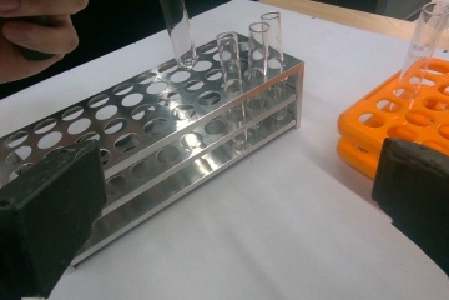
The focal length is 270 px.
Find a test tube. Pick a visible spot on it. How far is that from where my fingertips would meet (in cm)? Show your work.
Where the fingertips would meet: pixel (240, 165), depth ≈ 11.2 cm
Test tube: pixel (434, 13), depth ≈ 16.3 cm
Forward = object depth − fingertip depth = 16.3 − 11.2 = 5.1 cm
Right of the fingertips ≈ 12.2 cm
Down from the fingertips ≈ -8.9 cm
Total distance = √(forward² + right² + down²) = √(5.1² + 12.2² + (-8.9)²) = 15.9 cm
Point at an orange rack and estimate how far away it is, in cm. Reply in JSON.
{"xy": [437, 120], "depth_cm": 19.0}
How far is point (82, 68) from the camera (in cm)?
44.9
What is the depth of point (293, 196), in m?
0.222
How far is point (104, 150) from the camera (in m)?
0.190
